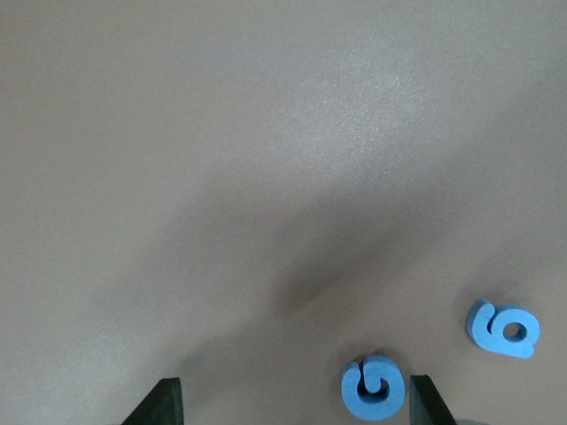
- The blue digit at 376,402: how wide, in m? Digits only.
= 0.031
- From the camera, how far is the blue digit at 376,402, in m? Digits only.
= 0.192
